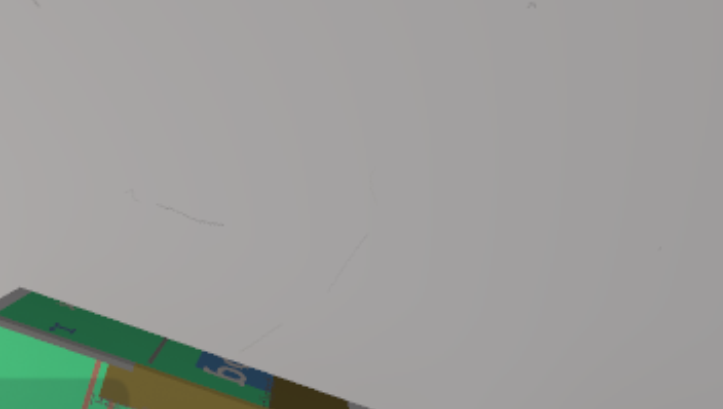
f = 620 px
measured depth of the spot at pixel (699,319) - 0.20 meters.
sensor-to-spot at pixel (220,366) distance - 0.18 meters.
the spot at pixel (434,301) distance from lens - 0.19 meters.
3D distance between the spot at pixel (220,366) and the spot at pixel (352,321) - 0.04 meters.
